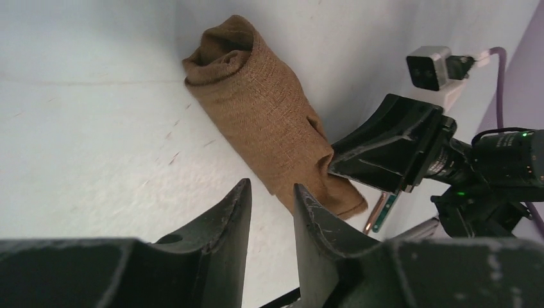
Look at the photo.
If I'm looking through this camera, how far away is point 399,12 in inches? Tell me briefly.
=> 12.4 in from the camera.
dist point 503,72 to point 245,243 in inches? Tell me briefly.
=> approx 30.2 in
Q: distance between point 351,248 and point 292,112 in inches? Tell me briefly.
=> Approximately 7.2 in.
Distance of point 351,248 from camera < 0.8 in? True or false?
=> false
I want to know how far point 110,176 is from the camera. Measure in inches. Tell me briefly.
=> Roughly 7.6 in.
